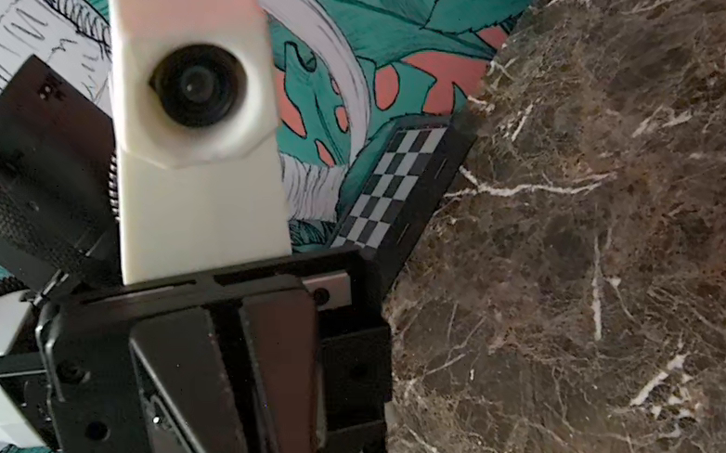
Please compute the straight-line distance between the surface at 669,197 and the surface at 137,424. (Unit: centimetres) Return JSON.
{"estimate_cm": 39.3}
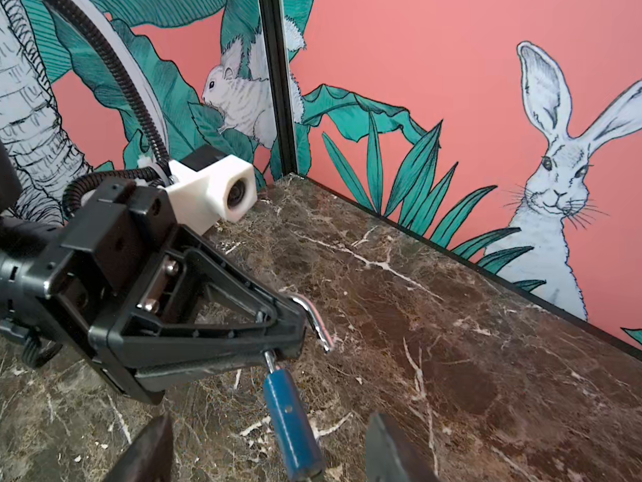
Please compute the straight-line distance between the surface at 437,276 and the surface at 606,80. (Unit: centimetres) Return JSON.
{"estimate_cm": 28.8}
